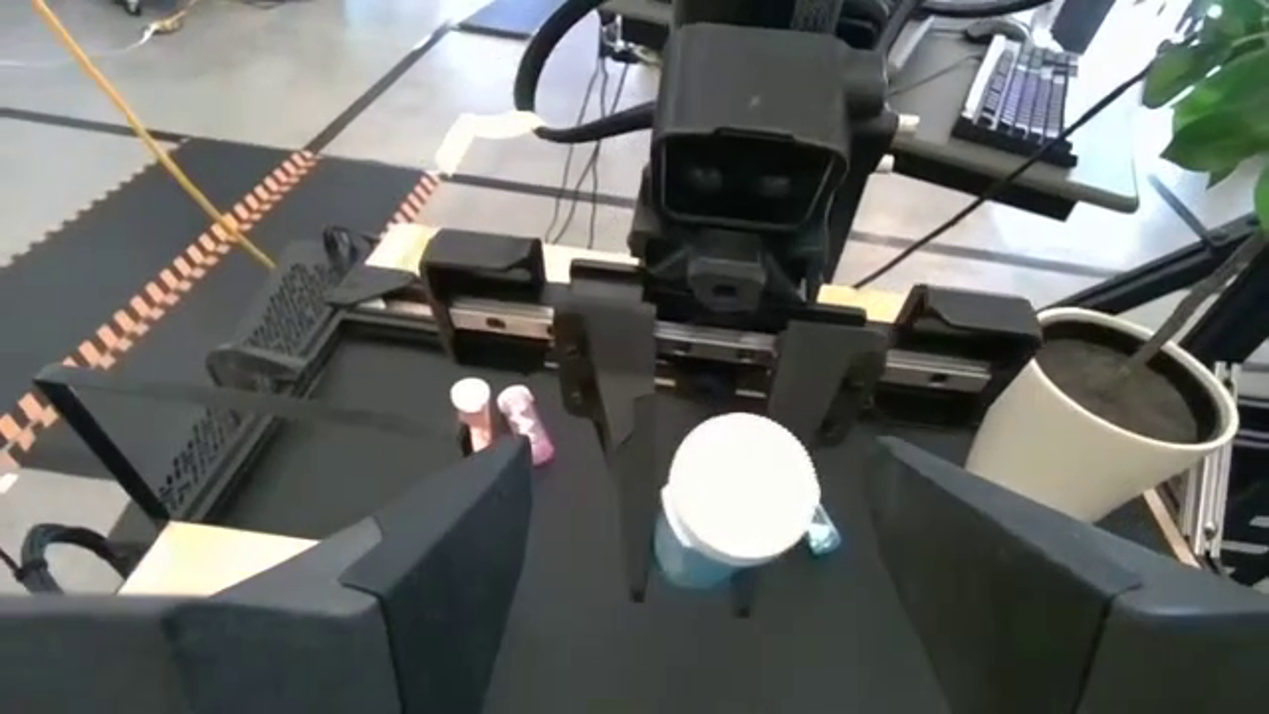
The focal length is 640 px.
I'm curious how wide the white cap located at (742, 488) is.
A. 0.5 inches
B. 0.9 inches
B.
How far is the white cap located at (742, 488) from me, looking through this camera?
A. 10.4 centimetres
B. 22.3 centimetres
A.
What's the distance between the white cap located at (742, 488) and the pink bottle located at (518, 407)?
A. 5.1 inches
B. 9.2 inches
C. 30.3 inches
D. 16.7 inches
D.
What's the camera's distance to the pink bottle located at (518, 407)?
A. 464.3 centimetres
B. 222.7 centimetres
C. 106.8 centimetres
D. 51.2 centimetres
D.
